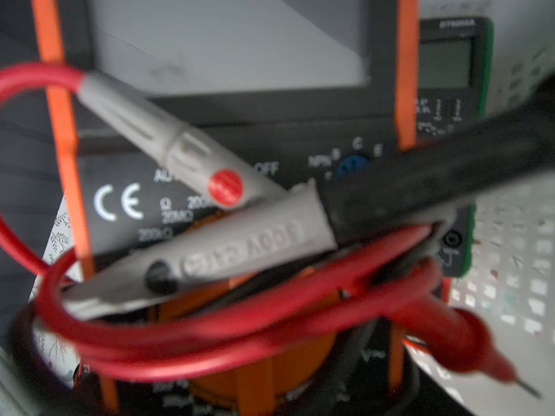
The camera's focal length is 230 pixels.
Prompt: Can you tell if the point at (464, 297) is more than 6 inches away from the camera? (yes/no)
Response: Yes.

Prompt: Is it the case that the point at (477, 87) is closer to the camera than the point at (45, 223)? (yes/no)
Response: Yes.

Prompt: the camera and the point at (498, 226) less than 4 inches apart? (yes/no)
Response: No.

